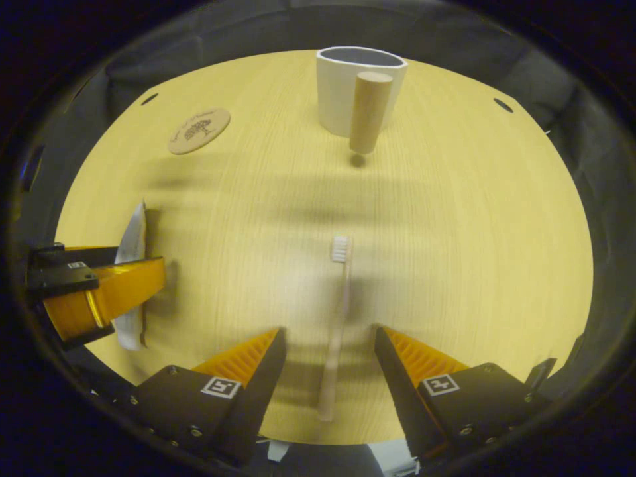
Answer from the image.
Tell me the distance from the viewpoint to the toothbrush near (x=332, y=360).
Estimated at 130 millimetres.
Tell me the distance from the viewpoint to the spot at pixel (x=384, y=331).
Estimated at 124 millimetres.
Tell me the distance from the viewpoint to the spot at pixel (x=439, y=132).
Estimated at 192 millimetres.
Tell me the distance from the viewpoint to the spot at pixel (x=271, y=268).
Estimated at 154 millimetres.
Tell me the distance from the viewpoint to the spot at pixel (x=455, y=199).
Estimated at 165 millimetres.
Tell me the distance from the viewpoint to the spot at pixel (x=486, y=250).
Estimated at 149 millimetres.
